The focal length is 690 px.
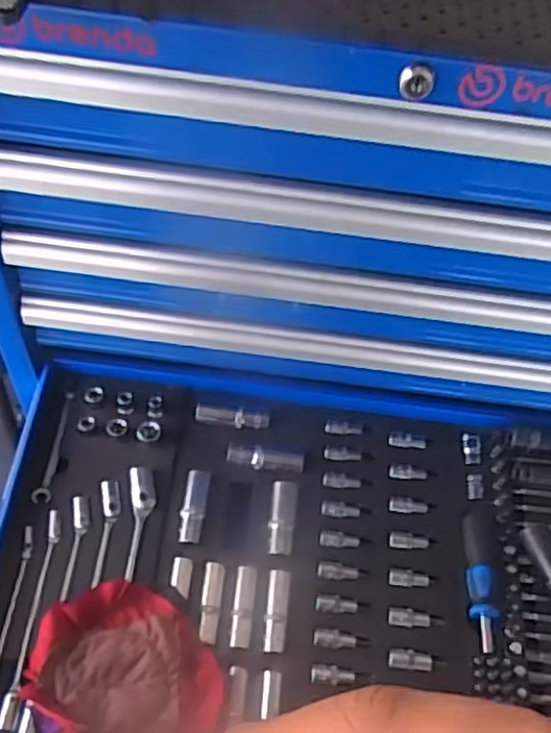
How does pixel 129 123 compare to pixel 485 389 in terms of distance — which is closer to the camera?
pixel 129 123

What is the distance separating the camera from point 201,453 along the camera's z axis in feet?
2.310

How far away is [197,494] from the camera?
2.228 ft

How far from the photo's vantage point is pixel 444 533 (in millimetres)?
683

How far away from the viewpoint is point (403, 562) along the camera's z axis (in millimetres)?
657

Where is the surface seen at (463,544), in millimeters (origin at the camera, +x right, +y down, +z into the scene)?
(186, 178, 677)

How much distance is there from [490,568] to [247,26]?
49.8 cm

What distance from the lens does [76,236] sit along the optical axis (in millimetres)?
656

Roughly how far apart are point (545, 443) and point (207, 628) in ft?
1.313

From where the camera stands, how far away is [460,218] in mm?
694

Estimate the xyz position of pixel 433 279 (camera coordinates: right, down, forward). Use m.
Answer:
(0.161, -0.084, 0.743)

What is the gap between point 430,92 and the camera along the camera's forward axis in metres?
0.462

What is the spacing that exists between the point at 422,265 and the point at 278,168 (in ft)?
0.582

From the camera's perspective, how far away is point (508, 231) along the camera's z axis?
682 mm

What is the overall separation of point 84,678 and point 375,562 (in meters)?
0.289

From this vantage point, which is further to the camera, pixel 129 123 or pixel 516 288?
pixel 516 288

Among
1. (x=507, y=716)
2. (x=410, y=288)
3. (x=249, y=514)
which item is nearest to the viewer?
(x=507, y=716)

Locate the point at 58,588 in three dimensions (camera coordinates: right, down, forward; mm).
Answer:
(-200, 205, 609)

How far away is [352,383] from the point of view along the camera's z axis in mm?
808

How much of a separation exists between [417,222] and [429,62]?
265 millimetres

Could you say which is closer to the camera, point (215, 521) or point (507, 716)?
point (507, 716)

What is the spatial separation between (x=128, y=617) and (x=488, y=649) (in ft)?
1.077

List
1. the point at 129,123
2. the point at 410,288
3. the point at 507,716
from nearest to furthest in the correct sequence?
the point at 507,716, the point at 129,123, the point at 410,288
